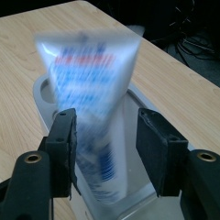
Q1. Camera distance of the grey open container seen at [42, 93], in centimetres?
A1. In camera coordinates, the grey open container seen at [42, 93] has a depth of 14.8 centimetres.

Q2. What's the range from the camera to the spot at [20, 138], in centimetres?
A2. Looking through the camera, the spot at [20, 138] is about 24.2 centimetres away.

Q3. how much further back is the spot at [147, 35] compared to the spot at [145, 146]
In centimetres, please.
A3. The depth offset of the spot at [147, 35] relative to the spot at [145, 146] is 149.6 centimetres.

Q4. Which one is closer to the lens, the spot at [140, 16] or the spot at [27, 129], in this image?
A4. Checking the spot at [140, 16] against the spot at [27, 129], the one with less depth is the spot at [27, 129].

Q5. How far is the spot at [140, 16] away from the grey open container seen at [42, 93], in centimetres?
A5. Measured in 3D, the distance from the spot at [140, 16] to the grey open container seen at [42, 93] is 151.7 centimetres.

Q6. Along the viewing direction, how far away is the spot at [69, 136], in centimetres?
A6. The spot at [69, 136] has a depth from the camera of 7.6 centimetres.

